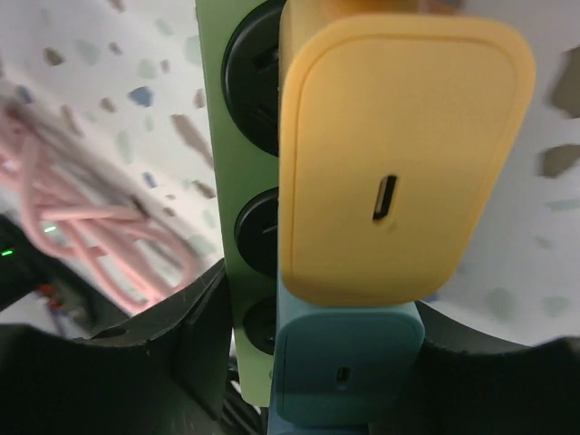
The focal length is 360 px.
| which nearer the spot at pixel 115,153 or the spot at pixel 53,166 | The spot at pixel 115,153 |
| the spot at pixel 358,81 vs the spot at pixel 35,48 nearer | The spot at pixel 358,81 |
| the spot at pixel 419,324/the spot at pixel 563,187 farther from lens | The spot at pixel 563,187 |
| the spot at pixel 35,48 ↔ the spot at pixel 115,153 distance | 6.5 cm |
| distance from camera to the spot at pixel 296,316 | 7.3 cm |
